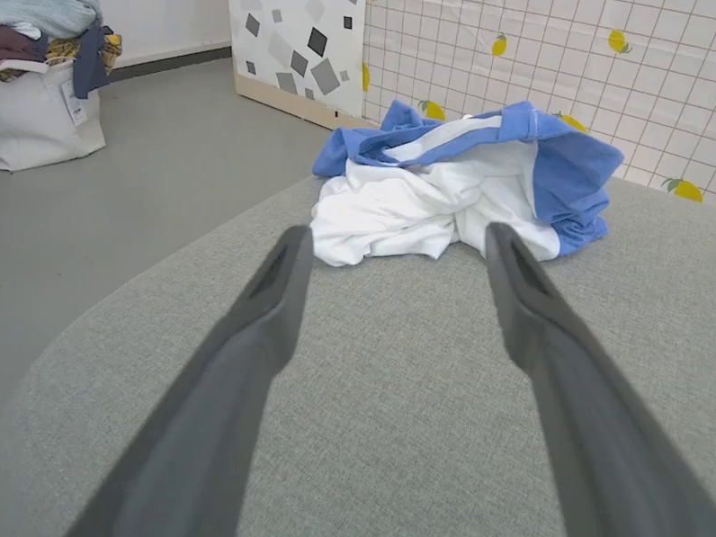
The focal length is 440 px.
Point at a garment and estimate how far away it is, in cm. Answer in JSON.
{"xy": [434, 179], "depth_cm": 32.6}
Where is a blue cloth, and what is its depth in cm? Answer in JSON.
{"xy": [577, 161], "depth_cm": 28.9}
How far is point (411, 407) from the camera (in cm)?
23.0
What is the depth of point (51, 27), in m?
1.021
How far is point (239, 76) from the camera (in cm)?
154.0
